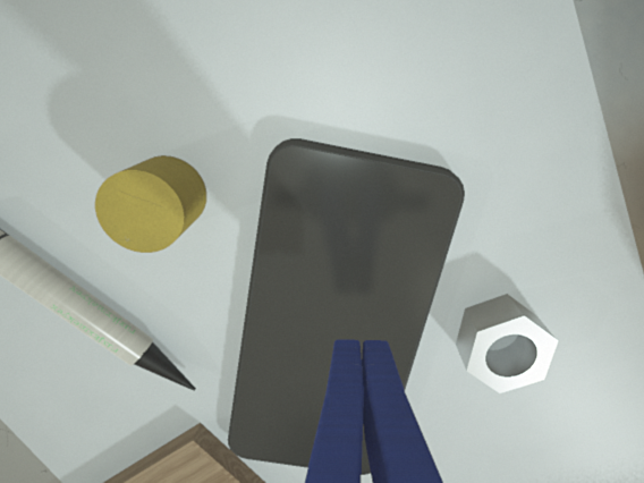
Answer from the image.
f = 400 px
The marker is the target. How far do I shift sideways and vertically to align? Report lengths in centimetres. 11.1 centimetres to the left, then 0.7 centimetres up
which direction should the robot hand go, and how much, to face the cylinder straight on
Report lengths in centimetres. 6.8 centimetres to the left, then 5.2 centimetres up
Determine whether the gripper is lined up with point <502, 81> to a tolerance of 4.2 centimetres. no
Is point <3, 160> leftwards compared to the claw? yes
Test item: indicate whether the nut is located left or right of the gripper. right
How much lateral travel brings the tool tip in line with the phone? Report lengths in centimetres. 0.9 centimetres to the left
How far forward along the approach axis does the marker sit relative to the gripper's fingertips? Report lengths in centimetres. approx. 2.8 centimetres
